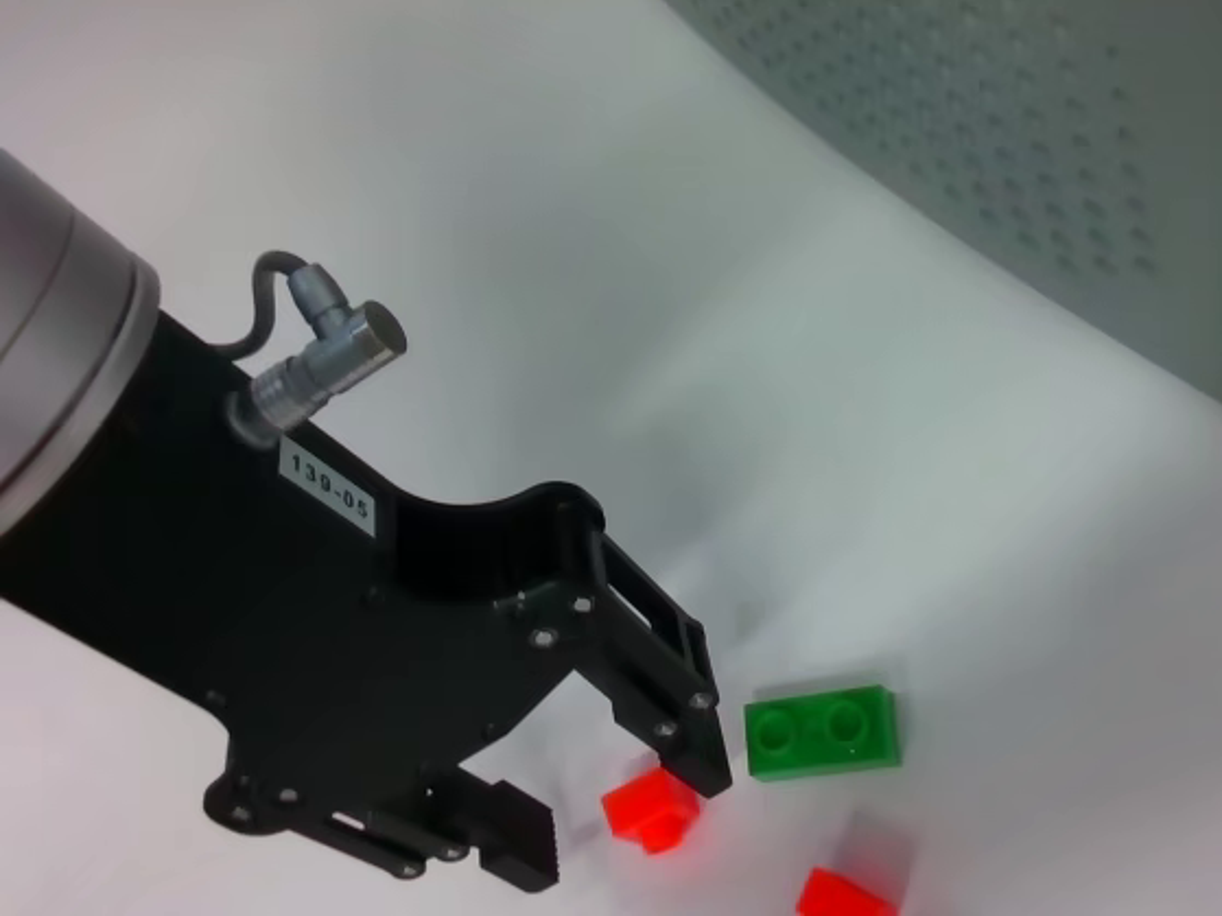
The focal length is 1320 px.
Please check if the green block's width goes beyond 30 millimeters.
no

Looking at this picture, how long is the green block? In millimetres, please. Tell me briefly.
Around 32 millimeters, longest side.

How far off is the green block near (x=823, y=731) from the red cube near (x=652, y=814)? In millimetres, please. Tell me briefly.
Close to 40 millimeters.

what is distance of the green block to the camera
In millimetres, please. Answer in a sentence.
I'd estimate 280 millimeters.

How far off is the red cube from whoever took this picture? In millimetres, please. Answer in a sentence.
The depth is 282 millimeters.

